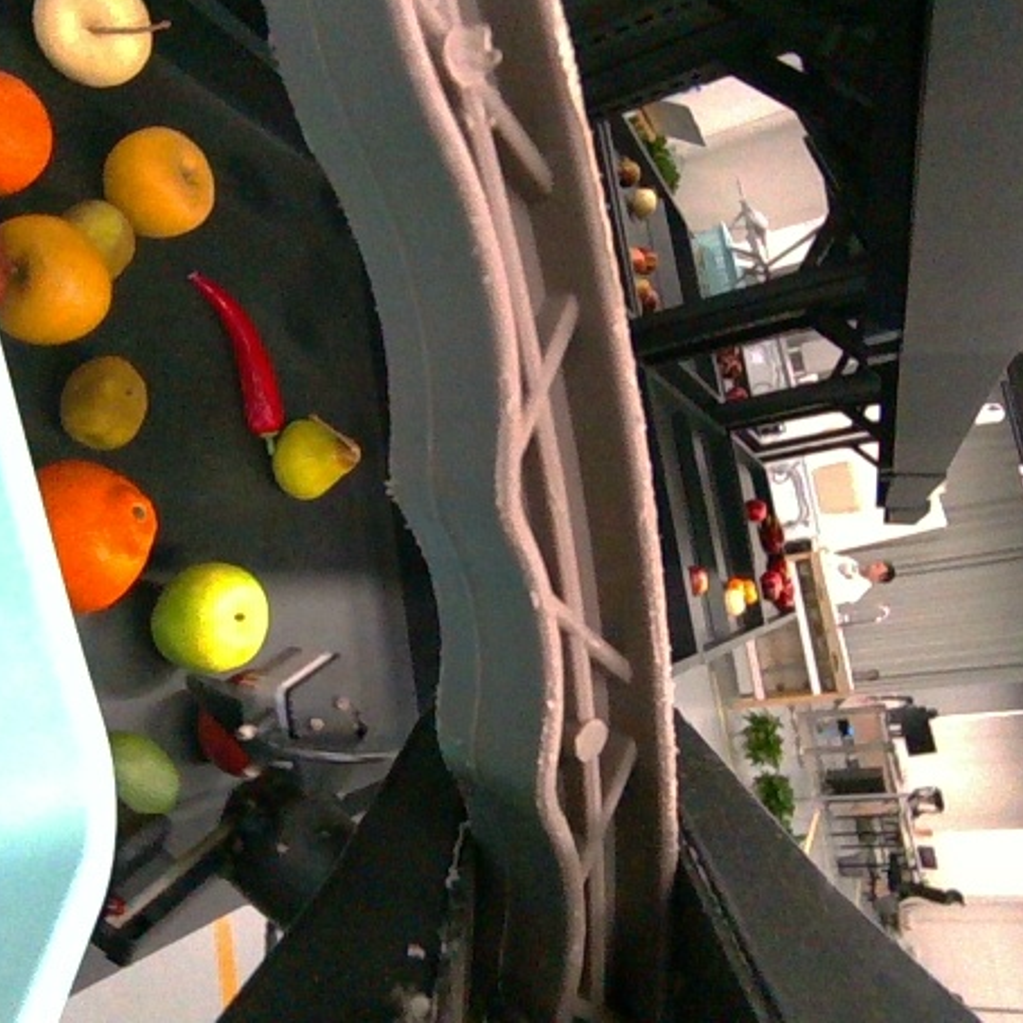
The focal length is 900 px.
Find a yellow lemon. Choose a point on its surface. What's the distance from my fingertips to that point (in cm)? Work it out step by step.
Where the fingertips would meet: at (534, 680), depth ≈ 10.2 cm
Yellow lemon: at (104, 393), depth ≈ 60.1 cm
Ahead = object depth - fingertip depth = 60.1 - 10.2 = 49.9 cm
Right of the fingertips ≈ -24.4 cm
Down from the fingertips ≈ -8.7 cm
Total distance = √(ahead² + right² + down²) = √(49.9² + (-24.4)² + (-8.7)²) = 56.2 cm
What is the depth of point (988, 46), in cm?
32.5
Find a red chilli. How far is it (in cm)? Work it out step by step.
Location: (264, 413)
Opposite edges: (214, 283), (275, 433)
Apparent size = √((275 - 214)² + (433 - 283)²) = 162 px
Actual size ≈ 13.8 cm
Depth = focal length · actual size / apparent size = 900 · 13.8 / 162 = 76.7 cm
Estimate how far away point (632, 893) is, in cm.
7.1
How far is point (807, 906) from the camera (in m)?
0.062
